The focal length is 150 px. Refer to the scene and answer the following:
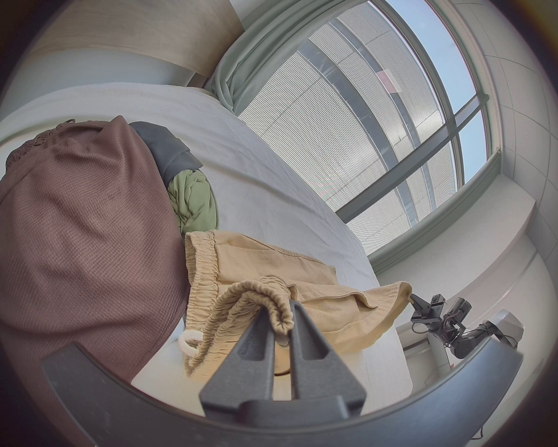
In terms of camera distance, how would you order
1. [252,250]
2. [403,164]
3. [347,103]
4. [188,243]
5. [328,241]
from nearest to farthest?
[188,243], [252,250], [328,241], [347,103], [403,164]

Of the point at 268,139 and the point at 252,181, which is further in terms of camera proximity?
the point at 268,139

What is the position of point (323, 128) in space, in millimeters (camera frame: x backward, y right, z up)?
(-1009, 349, 728)

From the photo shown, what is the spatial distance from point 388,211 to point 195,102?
6.002 ft

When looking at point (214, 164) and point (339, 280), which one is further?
point (339, 280)

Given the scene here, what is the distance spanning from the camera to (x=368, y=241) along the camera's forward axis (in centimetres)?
163.5

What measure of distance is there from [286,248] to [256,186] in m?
0.205

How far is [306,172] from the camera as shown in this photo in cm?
123.9

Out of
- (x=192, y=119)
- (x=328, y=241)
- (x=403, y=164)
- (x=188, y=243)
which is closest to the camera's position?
(x=188, y=243)

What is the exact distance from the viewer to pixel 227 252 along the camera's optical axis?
18.7 centimetres

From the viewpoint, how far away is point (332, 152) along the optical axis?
1130 mm

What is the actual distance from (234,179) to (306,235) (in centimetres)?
28.9

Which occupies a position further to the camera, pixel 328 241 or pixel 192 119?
pixel 328 241

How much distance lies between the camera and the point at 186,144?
0.292 metres

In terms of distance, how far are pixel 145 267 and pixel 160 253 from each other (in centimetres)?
2.4

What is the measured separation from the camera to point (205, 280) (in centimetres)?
14.1

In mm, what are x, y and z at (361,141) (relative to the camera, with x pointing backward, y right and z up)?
(-1061, 692, 684)

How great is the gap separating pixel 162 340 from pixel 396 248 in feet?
7.044

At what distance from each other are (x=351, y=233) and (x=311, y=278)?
129.9 cm

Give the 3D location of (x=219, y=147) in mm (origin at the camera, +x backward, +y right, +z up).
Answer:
(-411, -178, 229)

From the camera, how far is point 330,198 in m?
1.405

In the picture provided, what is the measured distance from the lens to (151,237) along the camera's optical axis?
12.7cm

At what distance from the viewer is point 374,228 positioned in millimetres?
1530
